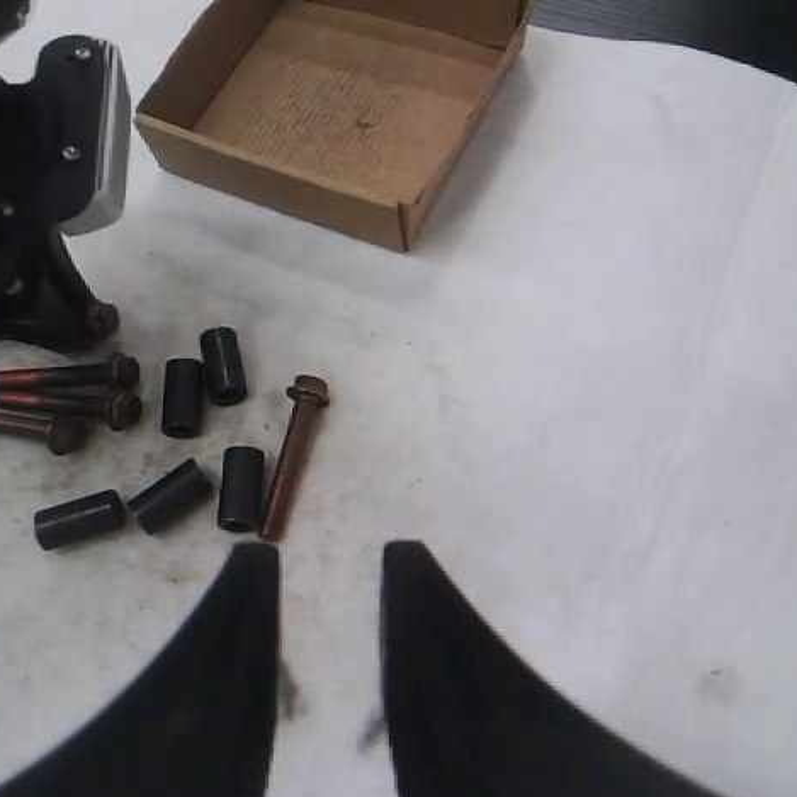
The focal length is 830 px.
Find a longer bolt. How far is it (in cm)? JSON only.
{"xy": [308, 391], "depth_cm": 37.1}
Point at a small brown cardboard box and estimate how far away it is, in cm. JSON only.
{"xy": [327, 111], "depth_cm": 46.2}
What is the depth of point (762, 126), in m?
0.419
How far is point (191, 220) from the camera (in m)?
0.442
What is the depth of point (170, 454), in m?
0.382
